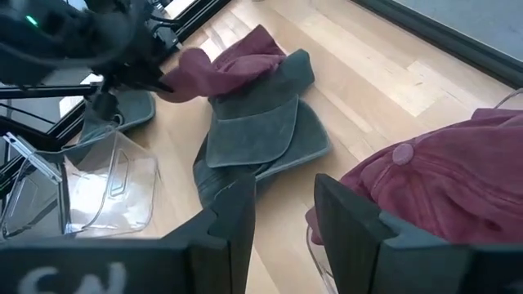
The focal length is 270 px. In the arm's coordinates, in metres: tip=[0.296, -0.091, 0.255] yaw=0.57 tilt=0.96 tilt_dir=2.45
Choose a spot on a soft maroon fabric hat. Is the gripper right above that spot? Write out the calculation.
Soft maroon fabric hat: at (200, 77)
Spot straight below the gripper: (357, 264)
Offset right in the picture ~ -0.160 m
Offset up in the picture ~ 0.243 m
Picture right, in the arm's axes = (cos(yaw), sin(yaw)) = (cos(0.57), sin(0.57)) = (0.842, 0.540)
Picture up, in the arm's axes = (-sin(yaw), cos(yaw)) = (-0.540, 0.842)
Move = offset right * picture right + offset up * picture up = -0.160 * (0.842, 0.540) + 0.243 * (-0.540, 0.842) = (-0.266, 0.118) m
New position = tip + move = (0.296, -0.091) + (-0.266, 0.118) = (0.030, 0.027) m
Length of the move = sqrt((-0.266)**2 + 0.118**2) = 0.291 m
Lined up (within 0.02 m)? 0.291 >= 0.02, so no
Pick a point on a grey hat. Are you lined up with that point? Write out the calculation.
Grey hat: at (267, 137)
Spot straight below the gripper: (357, 264)
Offset right in the picture ~ -0.091 m
Offset up in the picture ~ 0.171 m
Picture right, in the arm's axes = (cos(yaw), sin(yaw)) = (cos(0.57), sin(0.57)) = (0.842, 0.540)
Picture up, in the arm's axes = (-sin(yaw), cos(yaw)) = (-0.540, 0.842)
Move = offset right * picture right + offset up * picture up = -0.091 * (0.842, 0.540) + 0.171 * (-0.540, 0.842) = (-0.169, 0.095) m
New position = tip + move = (0.296, -0.091) + (-0.169, 0.095) = (0.127, 0.004) m
Length of the move = sqrt((-0.169)**2 + 0.095**2) = 0.194 m
Lined up (within 0.02 m)? 0.194 >= 0.02, so no
